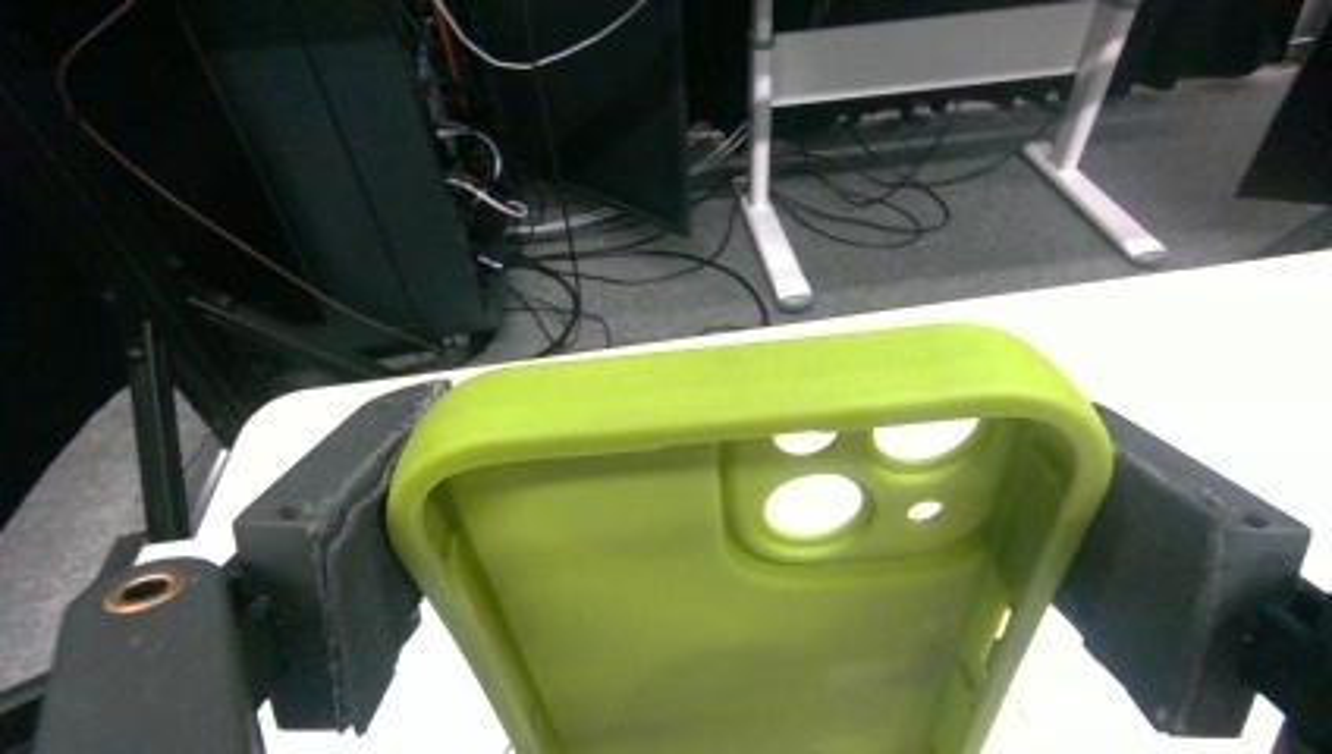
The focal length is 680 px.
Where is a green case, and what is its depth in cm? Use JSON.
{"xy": [673, 623], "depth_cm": 8.7}
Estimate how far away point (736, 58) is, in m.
1.734
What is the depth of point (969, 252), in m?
1.488
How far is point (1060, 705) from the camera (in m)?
0.194
